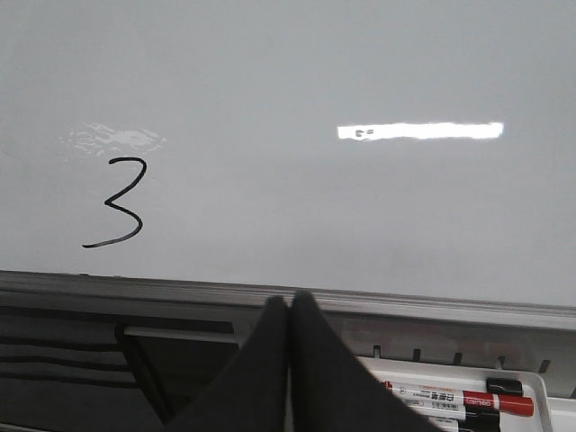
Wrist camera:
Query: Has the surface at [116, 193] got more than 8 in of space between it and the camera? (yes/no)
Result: yes
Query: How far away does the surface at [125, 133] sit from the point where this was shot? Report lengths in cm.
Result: 38.5 cm.
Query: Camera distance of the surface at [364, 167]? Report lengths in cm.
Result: Somewhere near 34.5 cm.
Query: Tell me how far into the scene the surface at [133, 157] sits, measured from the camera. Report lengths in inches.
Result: The camera is 15.2 in from the surface at [133, 157].
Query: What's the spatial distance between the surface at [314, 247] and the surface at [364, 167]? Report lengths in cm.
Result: Just about 7.7 cm.
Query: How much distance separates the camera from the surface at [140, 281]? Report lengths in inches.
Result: Around 15.8 in.
